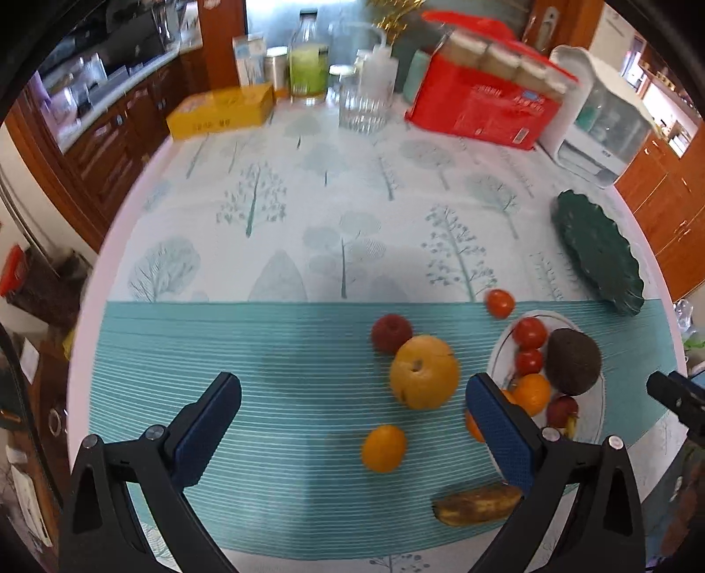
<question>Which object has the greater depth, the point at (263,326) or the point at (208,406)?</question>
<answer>The point at (263,326) is further.</answer>
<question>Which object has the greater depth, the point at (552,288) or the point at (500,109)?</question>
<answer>The point at (500,109) is further.</answer>
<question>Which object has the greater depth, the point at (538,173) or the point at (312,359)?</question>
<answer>The point at (538,173) is further.</answer>
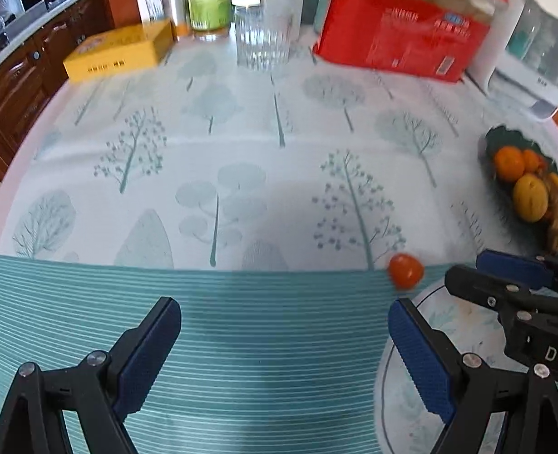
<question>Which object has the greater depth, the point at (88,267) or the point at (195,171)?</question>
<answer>The point at (195,171) is further.</answer>
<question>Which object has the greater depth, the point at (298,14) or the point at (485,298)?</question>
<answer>The point at (298,14) is further.</answer>
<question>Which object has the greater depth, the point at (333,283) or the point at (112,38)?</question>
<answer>The point at (112,38) is further.</answer>
